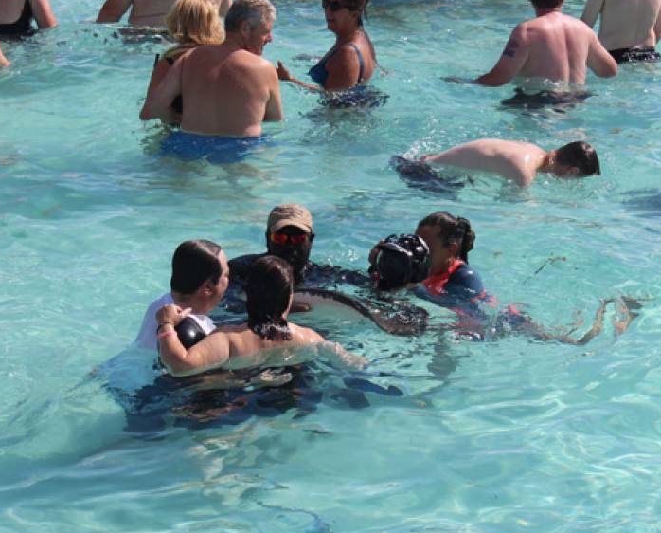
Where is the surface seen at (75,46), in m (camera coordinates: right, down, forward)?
(-2.28, -1.96, 20.56)

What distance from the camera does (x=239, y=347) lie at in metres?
9.61

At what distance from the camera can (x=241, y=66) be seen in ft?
49.8

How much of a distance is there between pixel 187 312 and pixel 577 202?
6.20 metres

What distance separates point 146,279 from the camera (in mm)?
13295

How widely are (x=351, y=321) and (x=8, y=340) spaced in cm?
215

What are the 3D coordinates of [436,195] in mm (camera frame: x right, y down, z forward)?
(711, -475, 15498)

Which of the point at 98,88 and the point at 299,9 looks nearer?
the point at 98,88

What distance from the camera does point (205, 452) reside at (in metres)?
9.59

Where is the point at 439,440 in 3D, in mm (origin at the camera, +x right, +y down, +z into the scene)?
(482, 766, 10152)

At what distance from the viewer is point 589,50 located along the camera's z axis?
1802cm

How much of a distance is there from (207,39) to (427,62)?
5.78 m

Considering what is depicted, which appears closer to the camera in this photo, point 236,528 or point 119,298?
point 236,528

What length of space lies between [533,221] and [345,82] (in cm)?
274

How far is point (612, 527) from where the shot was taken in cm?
905

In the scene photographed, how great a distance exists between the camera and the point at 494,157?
1520 centimetres

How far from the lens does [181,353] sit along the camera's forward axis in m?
9.28

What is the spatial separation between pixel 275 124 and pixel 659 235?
3.94 metres

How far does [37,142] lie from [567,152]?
169 inches

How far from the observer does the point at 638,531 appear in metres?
9.01

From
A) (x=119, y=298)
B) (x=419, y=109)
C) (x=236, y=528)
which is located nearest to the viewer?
(x=236, y=528)

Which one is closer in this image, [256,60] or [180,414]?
[180,414]

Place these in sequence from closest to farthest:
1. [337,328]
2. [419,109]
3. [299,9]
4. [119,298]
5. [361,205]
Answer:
1. [337,328]
2. [119,298]
3. [361,205]
4. [419,109]
5. [299,9]
